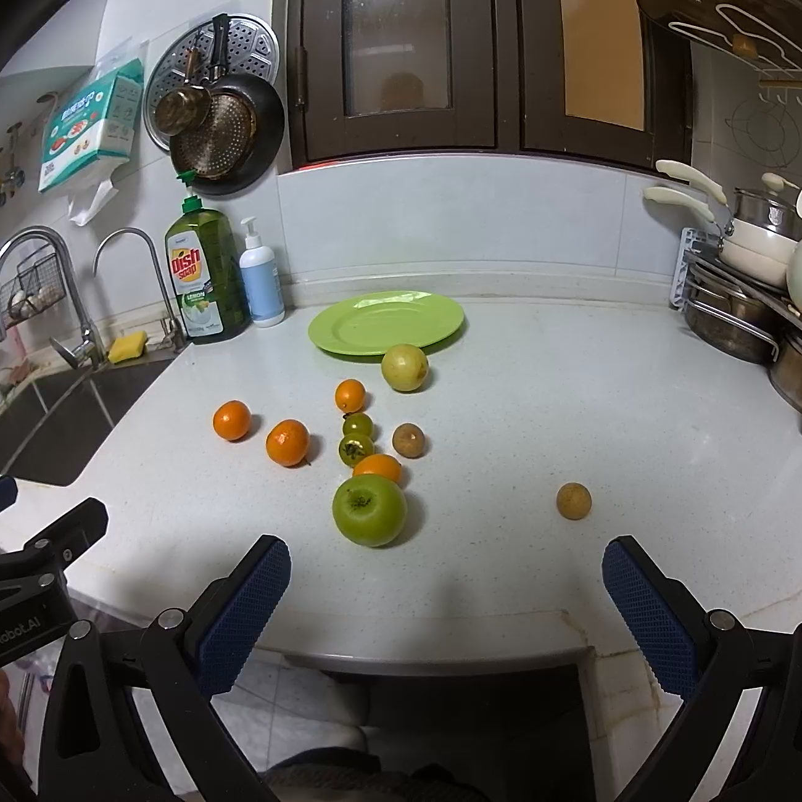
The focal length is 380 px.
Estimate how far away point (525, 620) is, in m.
0.208
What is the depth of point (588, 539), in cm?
25.4
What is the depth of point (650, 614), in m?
0.075
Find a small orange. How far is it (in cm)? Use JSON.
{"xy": [288, 438], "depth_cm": 30.0}
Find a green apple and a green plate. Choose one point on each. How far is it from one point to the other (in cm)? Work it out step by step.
Green apple: at (367, 505), depth ≈ 23.3 cm
Green plate: at (371, 324), depth ≈ 54.2 cm
Gap across the image ≈ 20.9 cm
Depth gap = 54.2 - 23.3 = 30.9 cm
Distance = sqrt(gap across the image^2 + depth gap^2) = sqrt(20.9^2 + 30.9^2) = 37.3 cm
